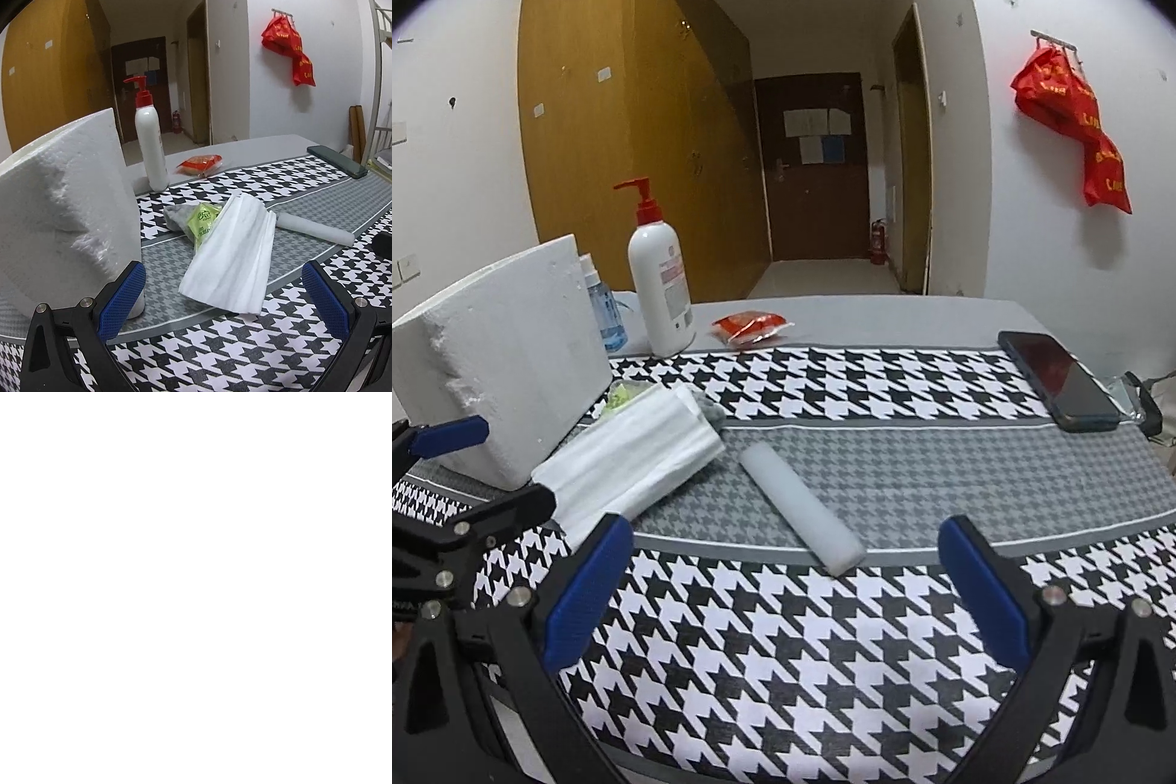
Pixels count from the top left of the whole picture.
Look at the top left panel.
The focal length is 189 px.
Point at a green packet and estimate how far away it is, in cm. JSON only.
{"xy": [202, 223], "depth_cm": 18.6}
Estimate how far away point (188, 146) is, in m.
2.698
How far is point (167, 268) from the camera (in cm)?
19.3
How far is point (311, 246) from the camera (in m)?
0.208
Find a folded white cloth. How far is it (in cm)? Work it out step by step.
Pixel: (234, 254)
Endpoints: (202, 241), (270, 263)
Apparent size = √((270 - 202)² + (263 - 241)²) = 71 px
True size ≈ 6.7 cm
Distance = focal length × true size / apparent size = 189 × 6.7 / 71 = 17.8 cm
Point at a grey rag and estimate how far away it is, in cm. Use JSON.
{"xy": [176, 215], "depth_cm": 22.3}
